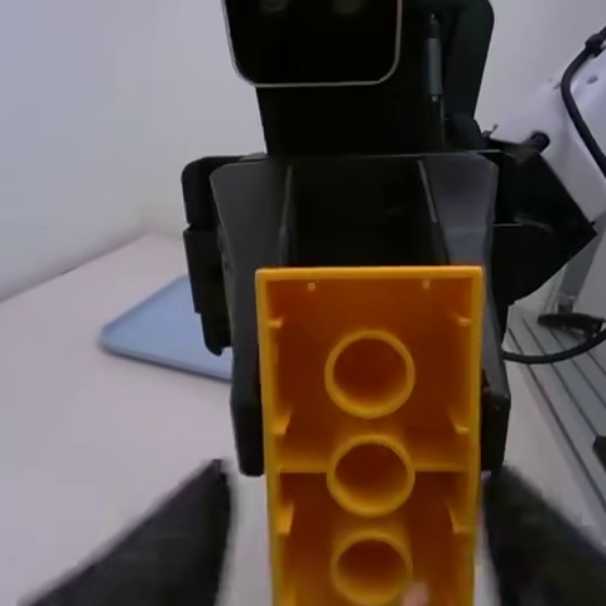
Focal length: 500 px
The in-plane displacement between the gripper axis and the block at (369, 350) amounts to 0 centimeters right and 3 centimeters up.
Measured from the camera, the block at (369, 350) is 8 centimeters away.
